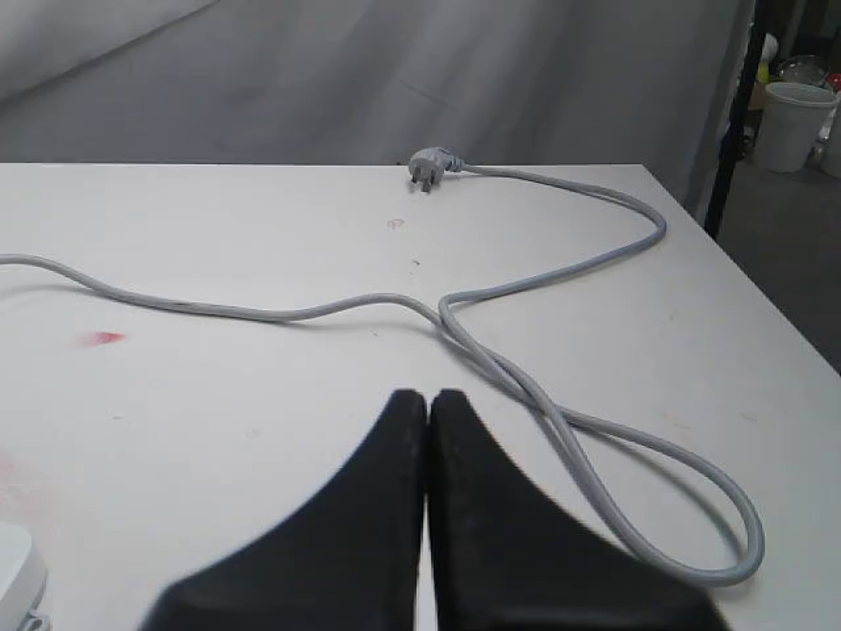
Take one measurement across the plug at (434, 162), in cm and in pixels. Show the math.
Actual size ≈ 4.7 cm
Opposite edges: (411, 180), (449, 152)
Size in pixels = sqrt((449 - 411)^2 + (180 - 152)^2) = 47 px
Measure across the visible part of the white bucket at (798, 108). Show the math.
Actual size ≈ 33.0 cm
Opposite edges: (788, 172), (804, 84)
Size in pixels = sqrt((804 - 788)^2 + (172 - 84)^2) = 89 px
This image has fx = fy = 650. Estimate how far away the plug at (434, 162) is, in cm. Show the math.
Depth = focal length * actual size / size in pixels = 650 * 4.7 / 47 = 65.0 cm
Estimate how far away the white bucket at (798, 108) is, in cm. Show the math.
Depth = focal length * actual size / size in pixels = 650 * 33.0 / 89 = 241.0 cm
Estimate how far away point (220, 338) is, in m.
0.426
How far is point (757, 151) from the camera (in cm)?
247.0
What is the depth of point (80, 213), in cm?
55.8
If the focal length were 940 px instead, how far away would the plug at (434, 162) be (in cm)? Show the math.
Depth = focal length * actual size / size in pixels = 940 * 4.7 / 47 = 94.0 cm
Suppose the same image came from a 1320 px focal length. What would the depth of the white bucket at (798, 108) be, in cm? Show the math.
Depth = focal length * actual size / size in pixels = 1320 * 33.0 / 89 = 489.4 cm
